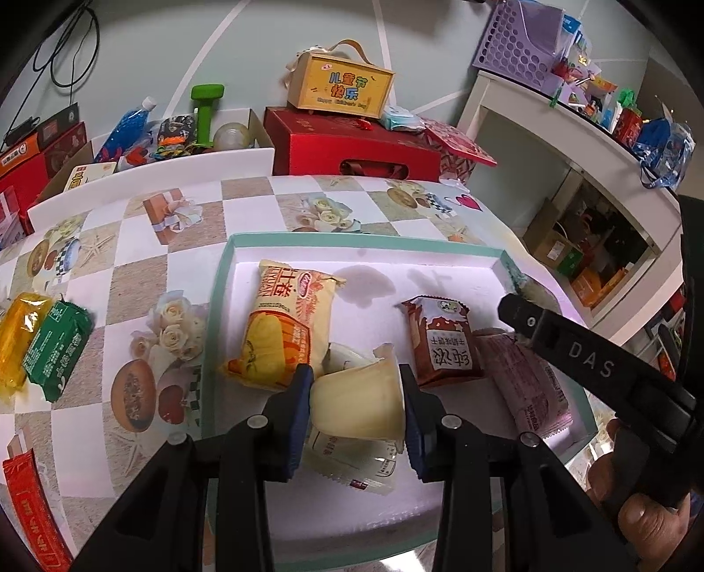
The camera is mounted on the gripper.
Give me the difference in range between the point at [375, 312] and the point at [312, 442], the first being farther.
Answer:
3.5 in
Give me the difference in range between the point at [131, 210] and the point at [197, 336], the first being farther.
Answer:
1.7 in
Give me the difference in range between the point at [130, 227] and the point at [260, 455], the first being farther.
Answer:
5.6 in
